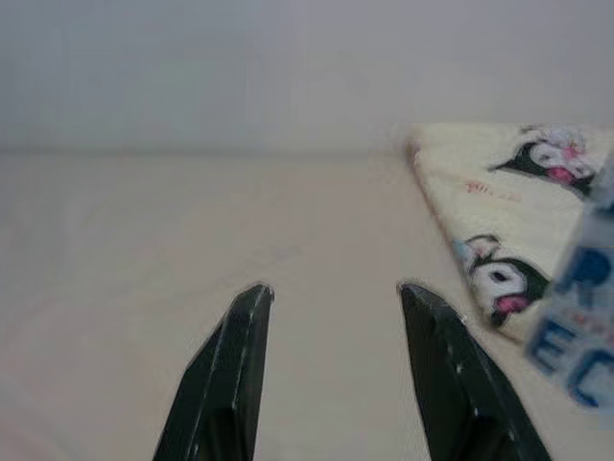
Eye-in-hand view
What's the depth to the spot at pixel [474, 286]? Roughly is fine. 23 inches, roughly.
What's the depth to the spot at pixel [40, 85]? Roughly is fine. 33 inches, roughly.
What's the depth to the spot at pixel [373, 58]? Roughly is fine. 33 inches, roughly.
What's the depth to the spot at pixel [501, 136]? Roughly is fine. 35 inches, roughly.
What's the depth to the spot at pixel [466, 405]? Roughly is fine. 3 inches, roughly.
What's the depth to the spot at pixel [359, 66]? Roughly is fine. 33 inches, roughly.
